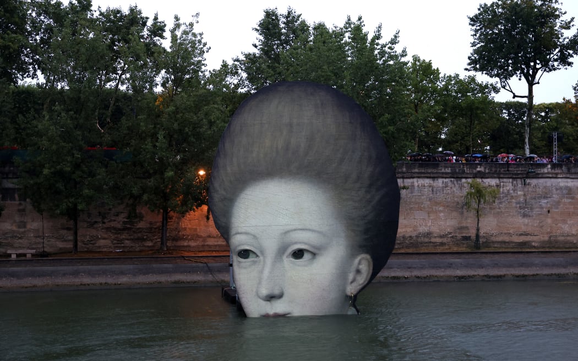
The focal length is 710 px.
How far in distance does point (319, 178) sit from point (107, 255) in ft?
60.7

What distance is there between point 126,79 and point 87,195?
519 cm

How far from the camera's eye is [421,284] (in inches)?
1045

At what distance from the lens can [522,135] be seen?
60906mm

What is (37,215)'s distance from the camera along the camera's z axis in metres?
30.7

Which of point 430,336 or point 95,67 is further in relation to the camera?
point 95,67

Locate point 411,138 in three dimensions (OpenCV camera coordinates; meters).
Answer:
(6.44, -2.21, 37.12)

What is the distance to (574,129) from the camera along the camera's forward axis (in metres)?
55.7

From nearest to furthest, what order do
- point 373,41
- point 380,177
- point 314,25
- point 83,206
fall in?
point 380,177
point 83,206
point 373,41
point 314,25

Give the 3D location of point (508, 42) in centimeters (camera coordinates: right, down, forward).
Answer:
(1391, -875, 4481)

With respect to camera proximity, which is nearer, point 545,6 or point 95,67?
point 95,67

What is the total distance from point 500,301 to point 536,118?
46518 millimetres

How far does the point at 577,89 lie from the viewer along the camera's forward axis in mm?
53312

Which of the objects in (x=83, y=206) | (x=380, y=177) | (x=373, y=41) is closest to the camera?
(x=380, y=177)

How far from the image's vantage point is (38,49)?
96.2 feet

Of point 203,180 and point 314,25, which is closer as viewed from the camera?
point 203,180

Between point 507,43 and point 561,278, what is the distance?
67.6 ft

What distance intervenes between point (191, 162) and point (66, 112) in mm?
5637

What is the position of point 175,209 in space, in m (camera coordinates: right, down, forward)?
(-4.59, 1.17, 28.64)

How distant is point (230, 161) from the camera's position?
1374 centimetres

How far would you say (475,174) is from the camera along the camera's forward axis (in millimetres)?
34812

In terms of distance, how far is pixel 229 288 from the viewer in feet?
72.2

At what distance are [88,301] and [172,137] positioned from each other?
28.8 ft
